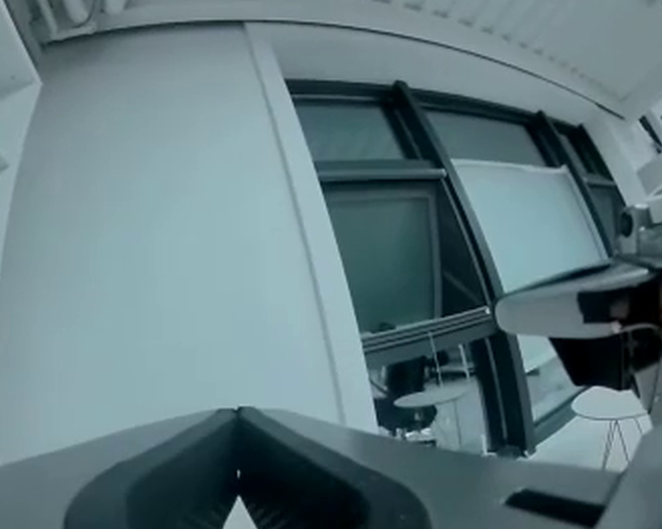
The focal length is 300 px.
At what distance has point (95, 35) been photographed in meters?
1.01

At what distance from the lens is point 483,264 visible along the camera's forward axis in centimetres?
152.3

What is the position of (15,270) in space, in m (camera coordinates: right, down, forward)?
(-0.920, 0.019, 0.587)

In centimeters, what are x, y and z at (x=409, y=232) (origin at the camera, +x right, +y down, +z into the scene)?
(42.2, -17.0, 168.0)

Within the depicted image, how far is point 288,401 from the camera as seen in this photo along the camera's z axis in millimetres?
777

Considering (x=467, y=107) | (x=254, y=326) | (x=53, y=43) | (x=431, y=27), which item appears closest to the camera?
(x=254, y=326)

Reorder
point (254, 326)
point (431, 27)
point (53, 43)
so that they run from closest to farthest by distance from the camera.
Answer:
1. point (254, 326)
2. point (53, 43)
3. point (431, 27)

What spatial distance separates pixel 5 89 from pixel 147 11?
0.96m

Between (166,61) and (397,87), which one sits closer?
(166,61)

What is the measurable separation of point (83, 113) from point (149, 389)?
3.517 feet

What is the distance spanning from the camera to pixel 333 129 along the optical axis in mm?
1743

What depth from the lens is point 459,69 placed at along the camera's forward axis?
193.8 cm

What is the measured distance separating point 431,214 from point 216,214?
1.26 meters

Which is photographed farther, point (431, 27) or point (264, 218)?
point (431, 27)

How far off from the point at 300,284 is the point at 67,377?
2.352 ft

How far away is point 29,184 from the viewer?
682mm

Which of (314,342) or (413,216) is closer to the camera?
(314,342)

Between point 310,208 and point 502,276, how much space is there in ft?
4.26

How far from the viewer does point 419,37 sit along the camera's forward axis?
1655 mm

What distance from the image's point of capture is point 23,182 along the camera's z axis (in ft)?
2.21

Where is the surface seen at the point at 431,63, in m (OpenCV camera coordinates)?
(0.721, -1.288, 1.840)

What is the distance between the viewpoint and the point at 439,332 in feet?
4.41

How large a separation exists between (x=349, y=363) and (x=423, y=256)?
976mm
